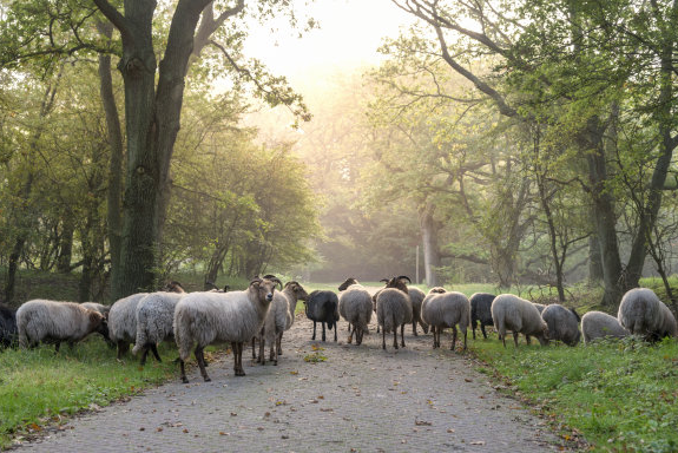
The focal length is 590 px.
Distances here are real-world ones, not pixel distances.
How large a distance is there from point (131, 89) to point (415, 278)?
39624mm

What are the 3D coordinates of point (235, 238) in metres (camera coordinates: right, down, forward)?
(-4.57, 0.54, 26.02)

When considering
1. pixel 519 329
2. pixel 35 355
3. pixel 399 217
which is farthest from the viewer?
pixel 399 217

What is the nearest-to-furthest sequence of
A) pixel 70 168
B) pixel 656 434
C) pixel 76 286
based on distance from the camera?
1. pixel 656 434
2. pixel 70 168
3. pixel 76 286

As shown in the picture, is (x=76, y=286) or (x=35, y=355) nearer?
(x=35, y=355)

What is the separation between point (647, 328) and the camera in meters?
12.4

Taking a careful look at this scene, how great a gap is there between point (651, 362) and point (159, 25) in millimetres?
16444

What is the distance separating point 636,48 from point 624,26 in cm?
72

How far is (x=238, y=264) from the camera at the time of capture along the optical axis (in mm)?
33509

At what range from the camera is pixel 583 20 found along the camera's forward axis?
1757 centimetres

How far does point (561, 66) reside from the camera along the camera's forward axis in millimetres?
13402

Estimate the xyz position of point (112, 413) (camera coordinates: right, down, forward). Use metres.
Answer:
(-2.89, 2.39, 7.58)

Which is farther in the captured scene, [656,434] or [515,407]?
[515,407]

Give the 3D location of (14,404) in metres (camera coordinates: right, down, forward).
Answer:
(-3.97, 2.17, 7.26)

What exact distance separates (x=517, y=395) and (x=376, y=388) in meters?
2.14

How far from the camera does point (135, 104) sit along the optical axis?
1419 cm

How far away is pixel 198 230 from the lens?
23162 millimetres

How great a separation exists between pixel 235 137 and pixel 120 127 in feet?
25.1

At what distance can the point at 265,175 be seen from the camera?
2708cm

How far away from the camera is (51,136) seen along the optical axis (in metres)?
18.3

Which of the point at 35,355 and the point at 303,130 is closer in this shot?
the point at 35,355

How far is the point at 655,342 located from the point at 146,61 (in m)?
13.0

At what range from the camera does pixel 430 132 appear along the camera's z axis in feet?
121
